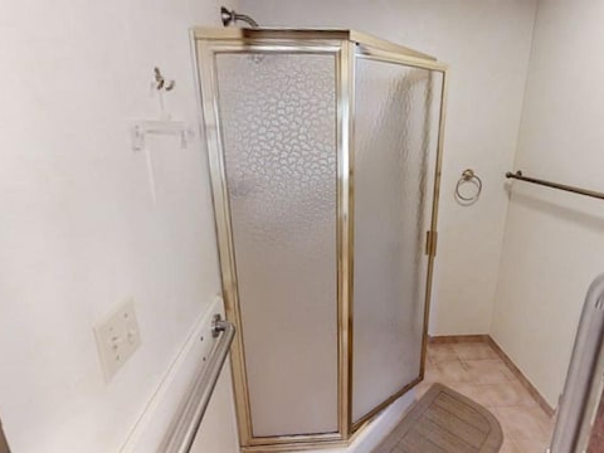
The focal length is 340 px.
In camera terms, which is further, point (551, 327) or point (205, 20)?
point (551, 327)

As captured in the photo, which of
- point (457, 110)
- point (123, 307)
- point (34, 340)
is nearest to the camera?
point (34, 340)

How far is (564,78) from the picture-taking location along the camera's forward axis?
1.62m

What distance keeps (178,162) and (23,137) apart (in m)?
0.50

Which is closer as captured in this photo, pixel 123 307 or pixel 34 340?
pixel 34 340

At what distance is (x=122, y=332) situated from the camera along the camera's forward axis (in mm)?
718

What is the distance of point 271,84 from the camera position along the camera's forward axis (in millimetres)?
1209

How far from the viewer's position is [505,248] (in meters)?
2.18

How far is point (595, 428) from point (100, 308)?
82cm

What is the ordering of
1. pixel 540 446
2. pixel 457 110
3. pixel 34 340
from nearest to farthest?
pixel 34 340
pixel 540 446
pixel 457 110

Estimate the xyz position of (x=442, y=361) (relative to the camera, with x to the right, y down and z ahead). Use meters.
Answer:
(0.97, 0.93, 2.28)

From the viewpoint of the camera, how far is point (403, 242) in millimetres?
1650

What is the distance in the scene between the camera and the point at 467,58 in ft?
6.34

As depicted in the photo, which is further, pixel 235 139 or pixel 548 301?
pixel 548 301

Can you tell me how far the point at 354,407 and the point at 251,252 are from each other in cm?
89

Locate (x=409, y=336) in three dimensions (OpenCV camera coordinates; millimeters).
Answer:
(601, 609, 1853)

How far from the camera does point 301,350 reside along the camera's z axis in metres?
1.50

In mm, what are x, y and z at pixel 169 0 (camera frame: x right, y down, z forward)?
(-352, -610, 974)

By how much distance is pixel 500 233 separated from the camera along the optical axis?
7.21 feet

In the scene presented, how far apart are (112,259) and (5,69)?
342 millimetres

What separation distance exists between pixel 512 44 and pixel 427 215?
46.3 inches

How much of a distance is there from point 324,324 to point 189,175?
805 millimetres

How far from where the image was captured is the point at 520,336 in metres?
2.03
